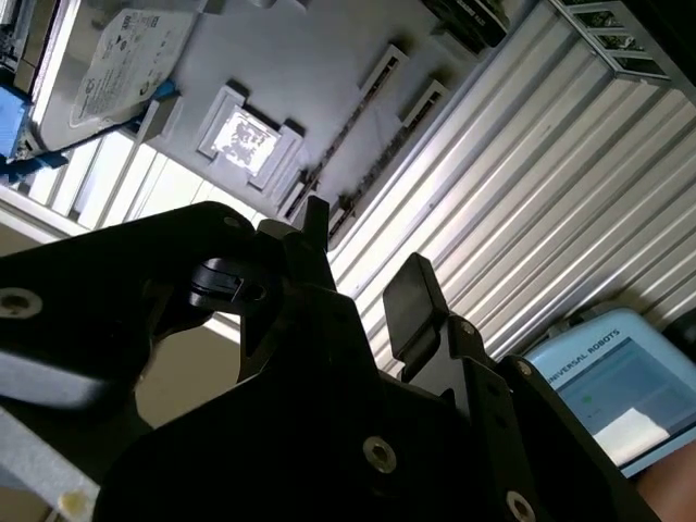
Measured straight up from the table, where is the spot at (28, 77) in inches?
5.6 inches
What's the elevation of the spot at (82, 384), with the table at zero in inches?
11.0 inches
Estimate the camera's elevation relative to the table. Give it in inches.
12.7 inches
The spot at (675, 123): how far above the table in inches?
0.0 inches
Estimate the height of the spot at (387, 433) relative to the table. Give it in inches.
11.0 inches
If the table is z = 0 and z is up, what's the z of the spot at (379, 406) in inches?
10.8 inches
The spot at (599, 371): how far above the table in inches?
1.6 inches
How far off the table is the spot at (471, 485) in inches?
11.0 inches
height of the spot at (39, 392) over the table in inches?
11.0 inches
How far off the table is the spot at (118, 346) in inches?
10.7 inches
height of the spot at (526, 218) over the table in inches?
0.0 inches
